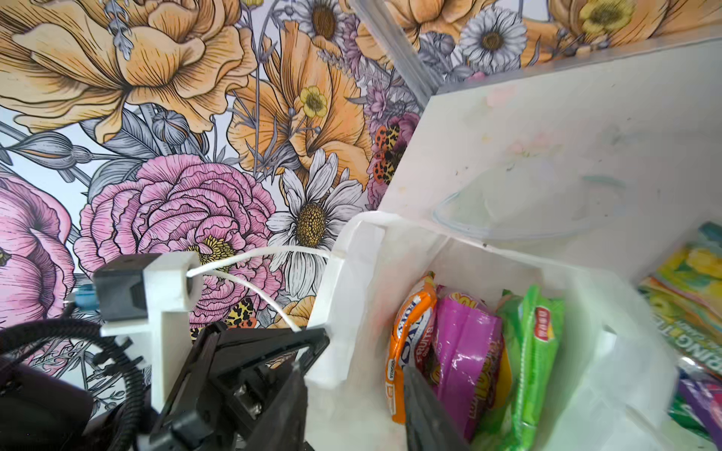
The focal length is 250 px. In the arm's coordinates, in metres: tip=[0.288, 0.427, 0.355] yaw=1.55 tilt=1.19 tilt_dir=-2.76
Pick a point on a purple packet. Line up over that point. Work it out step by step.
Purple packet: at (467, 339)
Where the gripper would land: (550, 400)
Error right in the picture ~ -0.022 m
Error up in the picture ~ 0.046 m
Picture right, in the arm's axes = (cos(yaw), sin(yaw)) = (cos(1.55), sin(1.55)) = (0.021, 1.000)
Picture up, in the arm's axes = (-sin(yaw), cos(yaw)) = (-1.000, 0.021)
Move = error right * picture right + error up * picture up = -0.022 * (0.021, 1.000) + 0.046 * (-1.000, 0.021) = (-0.046, -0.021) m
New position = tip + move = (0.288, 0.427) + (-0.046, -0.021) = (0.242, 0.406) m
Length of the move = sqrt((-0.046)**2 + (-0.021)**2) = 0.051 m
Lined up to begin with (within 0.02 m)? 0.051 >= 0.02, so no
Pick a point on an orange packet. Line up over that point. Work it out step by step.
Orange packet: at (412, 331)
Where the gripper would land: (550, 400)
Error right in the picture ~ -0.070 m
Error up in the picture ~ 0.058 m
Picture right, in the arm's axes = (cos(yaw), sin(yaw)) = (cos(1.55), sin(1.55)) = (0.021, 1.000)
Picture up, in the arm's axes = (-sin(yaw), cos(yaw)) = (-1.000, 0.021)
Move = error right * picture right + error up * picture up = -0.070 * (0.021, 1.000) + 0.058 * (-1.000, 0.021) = (-0.059, -0.069) m
New position = tip + move = (0.288, 0.427) + (-0.059, -0.069) = (0.229, 0.358) m
Length of the move = sqrt((-0.059)**2 + (-0.069)**2) = 0.091 m
Lined up to begin with (within 0.02 m)? 0.091 >= 0.02, so no
